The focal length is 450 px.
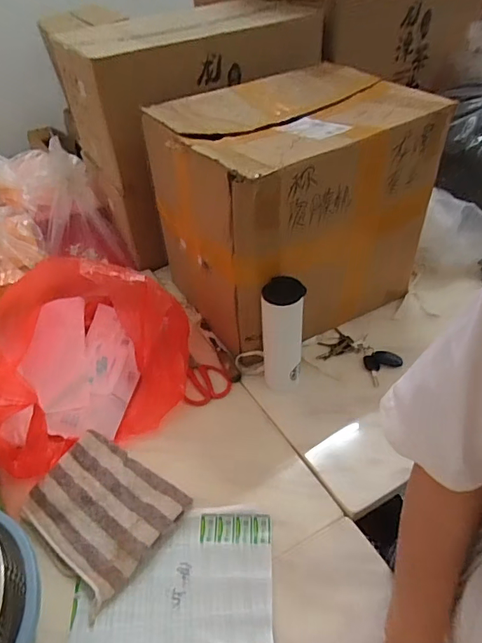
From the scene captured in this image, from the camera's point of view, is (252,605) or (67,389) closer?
(252,605)

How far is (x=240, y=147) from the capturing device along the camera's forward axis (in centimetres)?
74.0

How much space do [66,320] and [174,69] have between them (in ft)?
1.788

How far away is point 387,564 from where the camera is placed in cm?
60.5

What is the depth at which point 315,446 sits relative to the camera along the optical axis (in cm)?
75.1

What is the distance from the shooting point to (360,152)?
723 mm

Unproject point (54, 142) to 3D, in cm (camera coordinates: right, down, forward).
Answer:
(-46.4, -43.6, 114.3)

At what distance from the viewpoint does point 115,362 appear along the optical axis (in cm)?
86.4

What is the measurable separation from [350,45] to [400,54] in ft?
0.562

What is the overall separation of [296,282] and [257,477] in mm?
320

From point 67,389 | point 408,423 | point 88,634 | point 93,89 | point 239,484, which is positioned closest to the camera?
point 408,423

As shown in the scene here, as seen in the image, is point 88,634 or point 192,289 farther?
point 192,289

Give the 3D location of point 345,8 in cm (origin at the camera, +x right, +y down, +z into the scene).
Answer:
(22.3, -67.0, 105.7)

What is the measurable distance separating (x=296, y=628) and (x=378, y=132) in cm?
71.3

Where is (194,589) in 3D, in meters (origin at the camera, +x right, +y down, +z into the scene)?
(-0.064, 0.371, 0.589)

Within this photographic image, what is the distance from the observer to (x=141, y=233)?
1131 mm

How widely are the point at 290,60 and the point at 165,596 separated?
45.68 inches

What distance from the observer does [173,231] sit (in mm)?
959

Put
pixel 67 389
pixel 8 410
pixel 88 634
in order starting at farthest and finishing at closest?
pixel 67 389, pixel 8 410, pixel 88 634

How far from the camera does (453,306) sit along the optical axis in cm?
100.7

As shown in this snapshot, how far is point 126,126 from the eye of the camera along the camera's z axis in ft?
3.170

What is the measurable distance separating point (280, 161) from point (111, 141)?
1.556ft

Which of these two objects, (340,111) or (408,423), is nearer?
(408,423)
